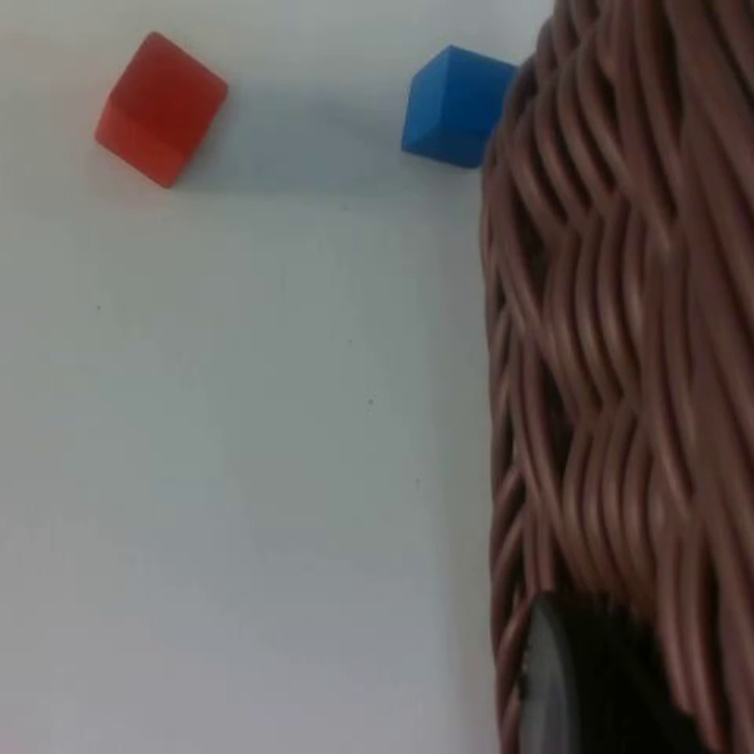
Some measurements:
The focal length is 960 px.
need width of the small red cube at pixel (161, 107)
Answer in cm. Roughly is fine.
about 3 cm
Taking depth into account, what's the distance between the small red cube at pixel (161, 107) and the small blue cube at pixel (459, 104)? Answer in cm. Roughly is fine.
about 10 cm
